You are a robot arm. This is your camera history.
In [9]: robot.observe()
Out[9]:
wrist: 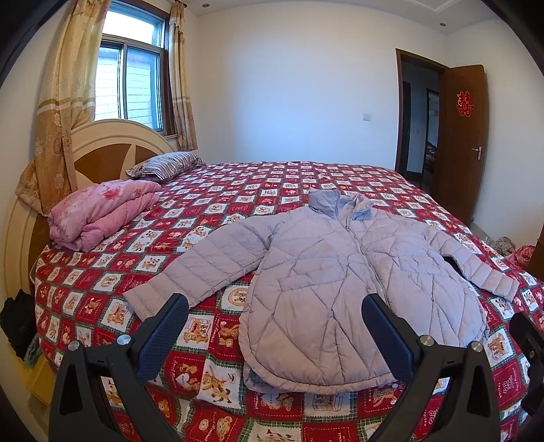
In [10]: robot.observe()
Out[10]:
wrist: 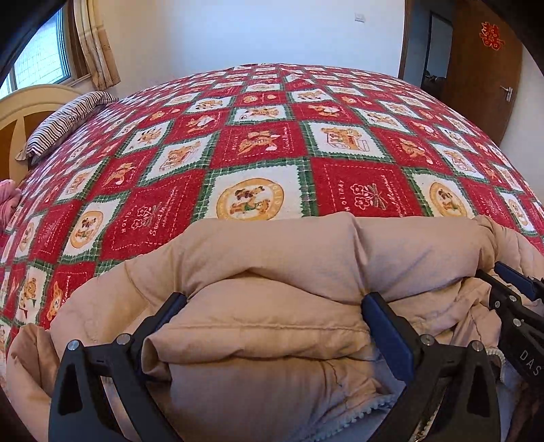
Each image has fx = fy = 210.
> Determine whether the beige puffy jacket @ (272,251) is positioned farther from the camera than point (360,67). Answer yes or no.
No
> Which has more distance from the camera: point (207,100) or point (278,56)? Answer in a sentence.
Point (278,56) is further away.
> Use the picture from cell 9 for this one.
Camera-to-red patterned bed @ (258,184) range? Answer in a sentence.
Its depth is about 107.0 centimeters.
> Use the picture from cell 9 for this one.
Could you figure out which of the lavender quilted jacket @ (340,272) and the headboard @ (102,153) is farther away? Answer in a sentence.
The headboard is deeper.
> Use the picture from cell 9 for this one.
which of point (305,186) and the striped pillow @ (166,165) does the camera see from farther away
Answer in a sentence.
The striped pillow @ (166,165) is further.
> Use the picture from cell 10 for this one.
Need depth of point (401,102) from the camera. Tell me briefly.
Looks like 36.4 centimeters.
